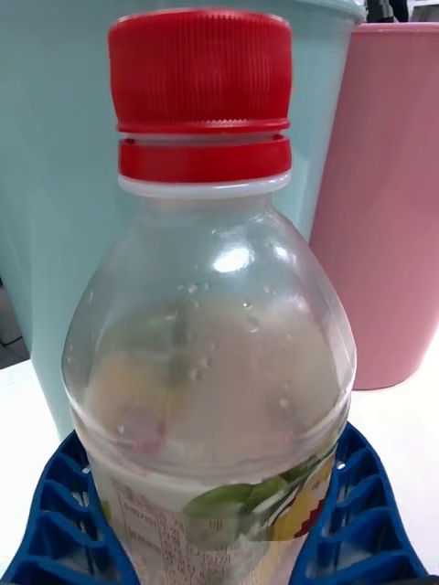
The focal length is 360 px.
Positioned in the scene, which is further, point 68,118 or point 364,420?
point 364,420

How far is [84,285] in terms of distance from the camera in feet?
0.386

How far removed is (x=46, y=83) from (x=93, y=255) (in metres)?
0.046

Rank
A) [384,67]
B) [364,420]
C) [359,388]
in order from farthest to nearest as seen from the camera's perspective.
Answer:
[359,388], [364,420], [384,67]

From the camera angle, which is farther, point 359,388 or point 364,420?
point 359,388

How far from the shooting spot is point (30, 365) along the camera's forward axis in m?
0.283

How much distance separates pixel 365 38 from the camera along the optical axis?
0.160 meters

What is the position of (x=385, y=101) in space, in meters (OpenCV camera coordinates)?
(0.079, -0.090, 0.167)

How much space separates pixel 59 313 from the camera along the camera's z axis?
0.424 feet

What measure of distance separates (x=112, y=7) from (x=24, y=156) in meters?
0.044

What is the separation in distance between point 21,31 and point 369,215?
6.84 inches

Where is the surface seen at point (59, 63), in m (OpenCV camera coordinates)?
(-0.037, -0.053, 0.082)

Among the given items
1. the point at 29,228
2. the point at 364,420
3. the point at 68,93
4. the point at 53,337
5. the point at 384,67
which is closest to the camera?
the point at 68,93

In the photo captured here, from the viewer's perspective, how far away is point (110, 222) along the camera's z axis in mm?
104

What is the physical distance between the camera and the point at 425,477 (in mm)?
212

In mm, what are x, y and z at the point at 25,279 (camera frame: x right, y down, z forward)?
(-70, -5, 129)

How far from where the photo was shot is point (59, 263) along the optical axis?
115 mm

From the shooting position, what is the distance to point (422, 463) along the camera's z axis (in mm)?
220

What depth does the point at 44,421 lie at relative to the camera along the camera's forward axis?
240 millimetres

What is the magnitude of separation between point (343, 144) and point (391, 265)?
7.5 centimetres

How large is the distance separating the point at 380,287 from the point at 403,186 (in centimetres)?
6.2

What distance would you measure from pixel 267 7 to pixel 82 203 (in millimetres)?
68

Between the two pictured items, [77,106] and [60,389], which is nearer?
[77,106]
